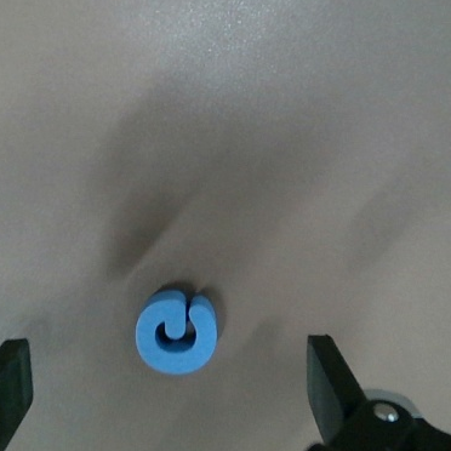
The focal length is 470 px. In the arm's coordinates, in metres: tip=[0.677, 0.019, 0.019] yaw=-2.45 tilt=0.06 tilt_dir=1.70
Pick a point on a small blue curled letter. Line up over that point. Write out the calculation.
Small blue curled letter: at (175, 331)
Where the gripper would land: (174, 320)
Error right in the picture ≈ 0.000 m
Error up in the picture ≈ -0.004 m
Picture right, in the arm's axes = (cos(yaw), sin(yaw)) = (cos(-2.45), sin(-2.45)) = (-0.770, -0.638)
Picture up, in the arm's axes = (-sin(yaw), cos(yaw)) = (0.638, -0.770)
Move = error right × picture right + error up × picture up = 0.000 × (-0.770, -0.638) + (-0.004) × (0.638, -0.770) = (-0.003, 0.003) m
New position = tip + move = (0.677, 0.019) + (-0.003, 0.003) = (0.674, 0.022) m
Distance to move = √((-0.003)² + 0.003²) = 0.004 m
Lined up before moving (within 0.02 m)? 0.004 < 0.02, so yes
